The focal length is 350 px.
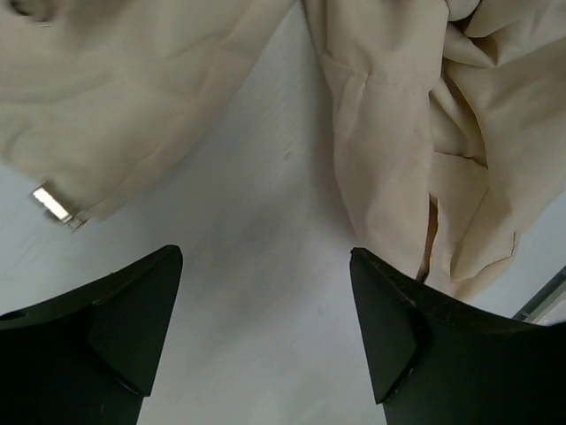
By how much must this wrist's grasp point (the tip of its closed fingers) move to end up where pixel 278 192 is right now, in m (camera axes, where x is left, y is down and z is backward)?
(-0.006, -0.030, -0.053)

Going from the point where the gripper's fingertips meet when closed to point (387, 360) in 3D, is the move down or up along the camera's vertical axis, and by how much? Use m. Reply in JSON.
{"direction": "down", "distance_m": 0.025}

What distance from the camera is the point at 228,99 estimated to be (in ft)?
0.537

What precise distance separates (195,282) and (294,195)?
7.9 cm

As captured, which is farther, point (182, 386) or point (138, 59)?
point (182, 386)

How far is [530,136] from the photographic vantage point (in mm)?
172

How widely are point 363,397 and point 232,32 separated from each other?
314 millimetres

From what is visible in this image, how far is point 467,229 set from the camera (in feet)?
0.760

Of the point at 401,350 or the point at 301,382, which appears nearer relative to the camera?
the point at 401,350

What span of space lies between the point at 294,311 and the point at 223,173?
0.115 metres

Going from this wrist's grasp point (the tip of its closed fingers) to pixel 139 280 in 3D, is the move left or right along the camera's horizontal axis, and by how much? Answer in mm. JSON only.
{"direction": "left", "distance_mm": 38}

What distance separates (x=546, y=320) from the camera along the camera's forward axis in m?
0.360

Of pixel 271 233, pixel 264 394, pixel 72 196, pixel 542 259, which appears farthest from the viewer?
pixel 542 259

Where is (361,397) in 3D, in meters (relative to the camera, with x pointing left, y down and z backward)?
(-0.078, 0.166, -0.315)

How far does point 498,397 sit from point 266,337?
20.6 centimetres

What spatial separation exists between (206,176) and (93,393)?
121 mm

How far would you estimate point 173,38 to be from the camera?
0.465 feet

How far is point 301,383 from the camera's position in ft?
0.921

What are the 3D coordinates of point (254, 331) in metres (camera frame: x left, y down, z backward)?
(0.015, 0.080, -0.241)

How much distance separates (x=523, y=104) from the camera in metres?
0.168

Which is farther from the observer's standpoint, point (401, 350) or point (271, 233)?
point (271, 233)

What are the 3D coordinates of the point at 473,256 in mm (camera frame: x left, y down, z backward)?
(-132, 27, -230)

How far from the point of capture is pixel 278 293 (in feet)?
0.769

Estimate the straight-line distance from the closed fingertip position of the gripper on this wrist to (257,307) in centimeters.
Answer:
9.6

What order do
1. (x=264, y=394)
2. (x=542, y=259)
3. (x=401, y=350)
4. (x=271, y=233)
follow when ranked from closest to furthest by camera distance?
(x=401, y=350)
(x=271, y=233)
(x=264, y=394)
(x=542, y=259)

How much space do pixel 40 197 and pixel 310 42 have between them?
149 mm

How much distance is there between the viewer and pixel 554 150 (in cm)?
17.0
